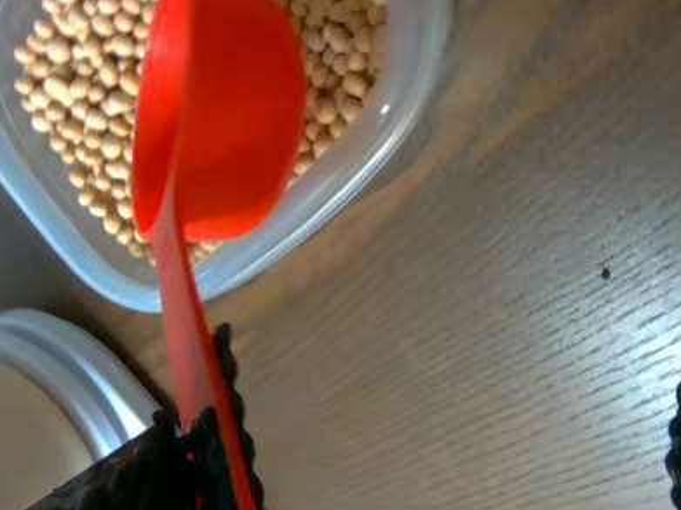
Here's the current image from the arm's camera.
Q: distance camera the spot at pixel (28, 348)
I need it in centimeters.
A: 33.2 centimeters.
Q: I'm trying to figure out if the spot at pixel (291, 429) or the spot at pixel (678, 272) is closer to the camera. Which?
A: The spot at pixel (678, 272).
Q: Does the camera see the spot at pixel (122, 114) from a shorter distance than the spot at pixel (493, 481)?
A: Yes.
Q: Camera-to-spot at pixel (525, 44) range (centimeters)?
A: 16.9 centimeters.
